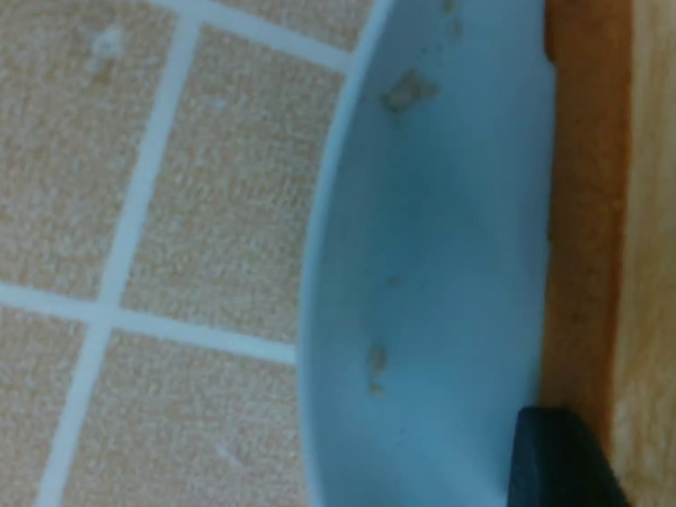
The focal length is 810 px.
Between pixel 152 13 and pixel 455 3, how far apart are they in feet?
0.118

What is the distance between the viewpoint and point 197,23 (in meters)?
0.098

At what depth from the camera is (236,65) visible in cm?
10.0

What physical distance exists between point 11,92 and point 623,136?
7.1 cm

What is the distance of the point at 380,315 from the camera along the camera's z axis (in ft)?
0.341

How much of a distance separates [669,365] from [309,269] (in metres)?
0.047

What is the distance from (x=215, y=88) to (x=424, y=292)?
0.121 feet

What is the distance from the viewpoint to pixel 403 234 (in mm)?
103

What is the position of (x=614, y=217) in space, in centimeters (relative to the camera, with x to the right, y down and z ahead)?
(3.4, -0.4, 9.9)

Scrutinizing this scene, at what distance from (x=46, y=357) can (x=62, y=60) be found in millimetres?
37

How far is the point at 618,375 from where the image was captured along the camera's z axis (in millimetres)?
102

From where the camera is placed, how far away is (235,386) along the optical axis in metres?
0.110

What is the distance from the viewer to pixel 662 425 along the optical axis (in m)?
0.106

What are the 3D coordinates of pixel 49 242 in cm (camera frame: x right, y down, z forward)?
(-3.5, -0.1, 9.9)

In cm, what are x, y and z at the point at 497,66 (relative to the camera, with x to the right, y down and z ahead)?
(2.0, -2.3, 10.1)

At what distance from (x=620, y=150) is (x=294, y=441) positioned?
5.8cm

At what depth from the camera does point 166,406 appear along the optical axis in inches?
4.26

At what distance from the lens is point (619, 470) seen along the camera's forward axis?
10.6 centimetres
